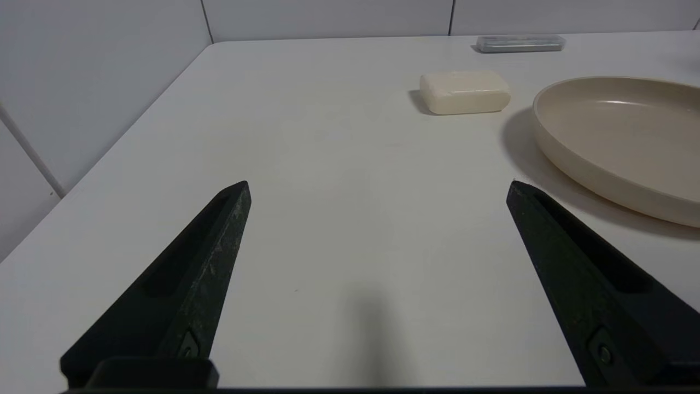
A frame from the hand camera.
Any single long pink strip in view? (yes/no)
no
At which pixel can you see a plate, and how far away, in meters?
[573, 158], 0.280m
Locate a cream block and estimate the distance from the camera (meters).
[465, 92], 0.387m
